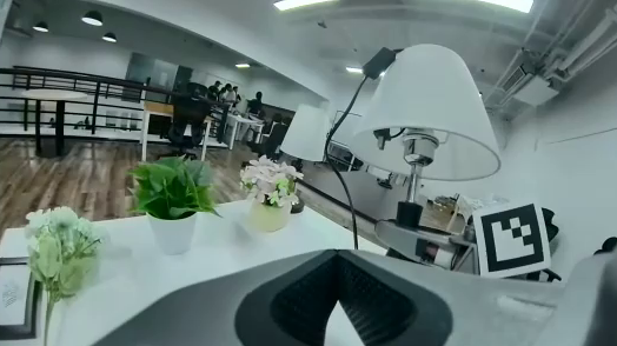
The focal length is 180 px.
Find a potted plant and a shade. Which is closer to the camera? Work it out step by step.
Potted plant: at (270, 181), depth ≈ 41.5 cm
Shade: at (304, 138), depth ≈ 56.2 cm
Compare the depths: 41.5 < 56.2
Closer to the camera: potted plant
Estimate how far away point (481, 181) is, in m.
3.813
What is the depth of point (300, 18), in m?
3.177
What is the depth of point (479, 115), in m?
0.152
